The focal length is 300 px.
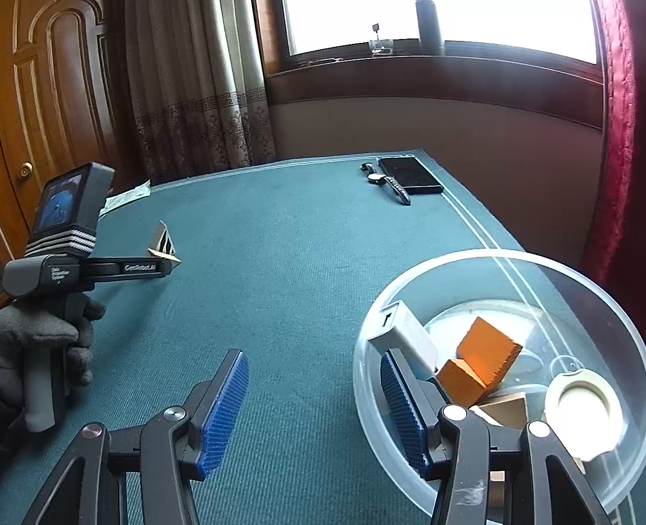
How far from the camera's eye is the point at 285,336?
227mm

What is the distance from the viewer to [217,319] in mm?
250

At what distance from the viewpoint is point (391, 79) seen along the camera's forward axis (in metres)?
0.666

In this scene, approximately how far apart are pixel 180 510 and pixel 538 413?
196 mm

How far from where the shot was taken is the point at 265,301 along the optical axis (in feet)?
0.864

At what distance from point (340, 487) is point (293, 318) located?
14.1cm

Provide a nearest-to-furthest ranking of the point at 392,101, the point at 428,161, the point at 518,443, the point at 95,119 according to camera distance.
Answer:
the point at 518,443
the point at 428,161
the point at 392,101
the point at 95,119

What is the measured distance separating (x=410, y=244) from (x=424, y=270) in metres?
0.096

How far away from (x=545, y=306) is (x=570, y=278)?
0.035 meters

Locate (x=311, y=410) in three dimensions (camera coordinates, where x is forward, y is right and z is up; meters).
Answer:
(0.172, -0.007, -0.093)

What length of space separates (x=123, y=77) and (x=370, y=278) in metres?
1.441

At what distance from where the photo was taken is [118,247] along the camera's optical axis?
15.83 inches

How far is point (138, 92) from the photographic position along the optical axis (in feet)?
2.949

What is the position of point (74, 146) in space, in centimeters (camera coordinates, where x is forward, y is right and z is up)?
(87.5, -104.8, 51.1)

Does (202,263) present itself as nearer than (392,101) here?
Yes

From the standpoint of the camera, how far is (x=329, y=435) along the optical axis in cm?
15.6

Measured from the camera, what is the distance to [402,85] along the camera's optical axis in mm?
657

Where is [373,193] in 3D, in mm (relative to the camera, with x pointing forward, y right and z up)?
(439, 75, 104)

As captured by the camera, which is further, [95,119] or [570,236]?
[95,119]

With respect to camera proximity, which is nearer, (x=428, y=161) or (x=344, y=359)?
(x=344, y=359)

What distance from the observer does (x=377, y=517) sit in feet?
0.362

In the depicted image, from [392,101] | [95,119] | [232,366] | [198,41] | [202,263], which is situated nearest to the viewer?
[232,366]

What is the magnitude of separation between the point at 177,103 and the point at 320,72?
0.556 m
